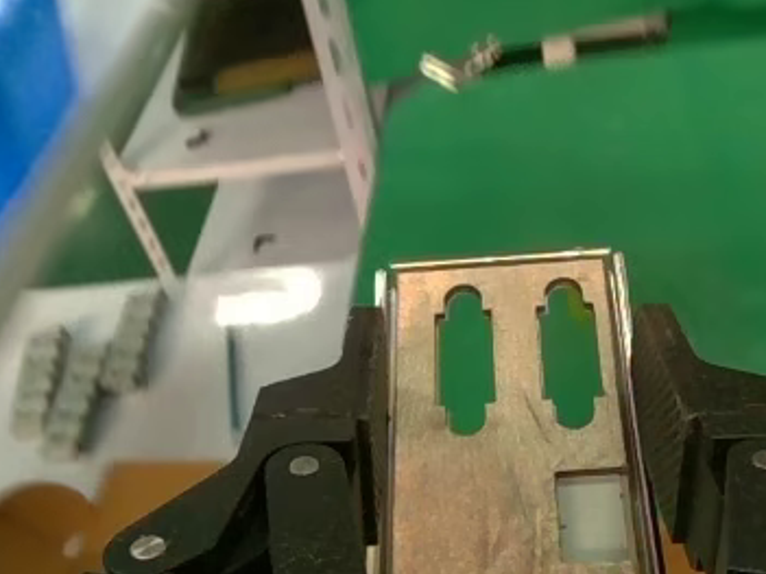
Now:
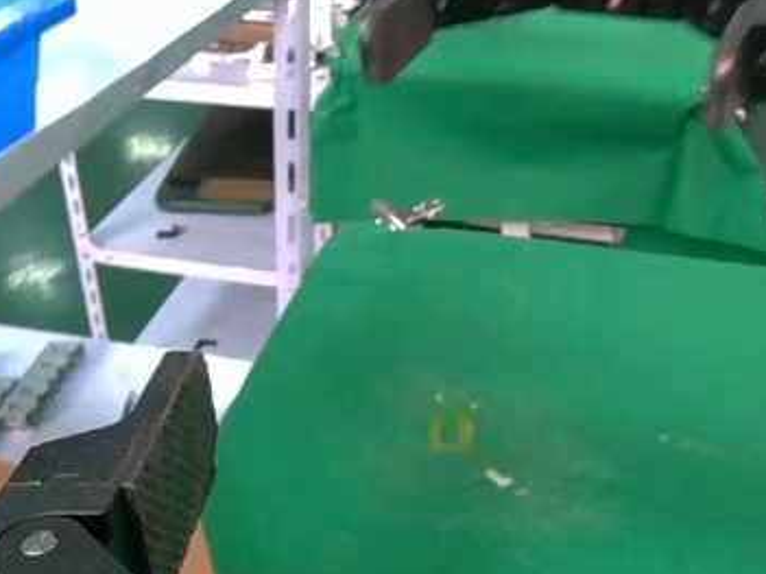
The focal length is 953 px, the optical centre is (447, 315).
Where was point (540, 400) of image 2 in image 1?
[676, 239]
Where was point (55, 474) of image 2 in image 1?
on the gripper
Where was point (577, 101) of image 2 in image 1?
out of view
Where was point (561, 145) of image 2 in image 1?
out of view
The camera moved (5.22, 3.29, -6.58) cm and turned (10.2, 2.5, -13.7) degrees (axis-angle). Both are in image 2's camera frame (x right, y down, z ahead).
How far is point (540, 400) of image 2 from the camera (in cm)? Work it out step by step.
In image 1: (676, 239)
Lens distortion: small
Corrected for the turn = (676, 239) rotated by (-10.2, -2.5, 13.7) degrees = (625, 459)
Disparity in x = 625 - 540 = 85 px
Pixels from centre = 625 - 447 = 178 px
Depth = (focal length × move right - pixels from centre × move ahead) / disparity = (953 × 5.22 - 178 × (-6.58)) / 85 = (4974.66 - (-1171.24)) / 85 = 6145.9 / 85 = 72.3 cm
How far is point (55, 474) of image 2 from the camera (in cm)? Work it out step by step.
In image 1: it moves with the camera, so can't triangulate
Depth ≈ 11.9 cm
